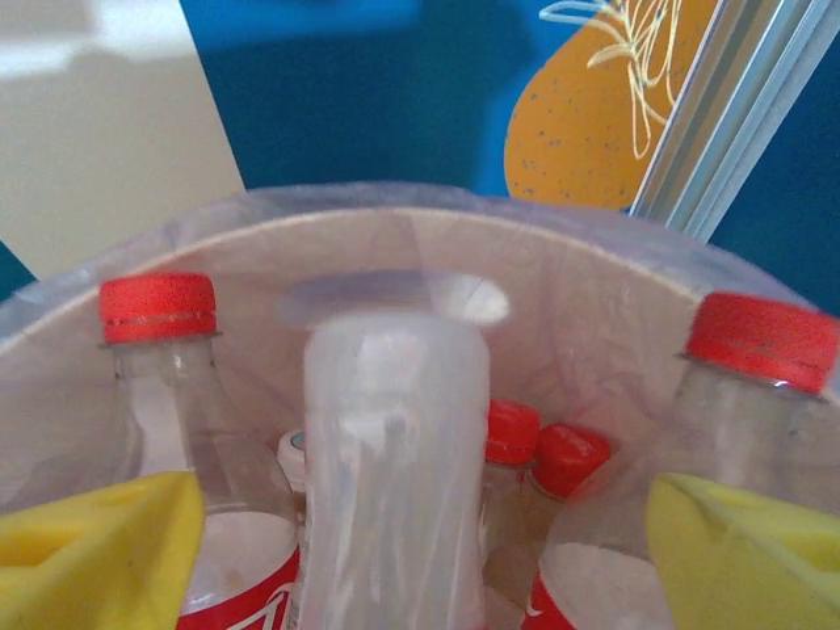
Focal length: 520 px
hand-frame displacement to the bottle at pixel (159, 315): 65 mm left, 16 mm up and 42 mm forward.
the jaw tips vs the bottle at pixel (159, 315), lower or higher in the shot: Lower.
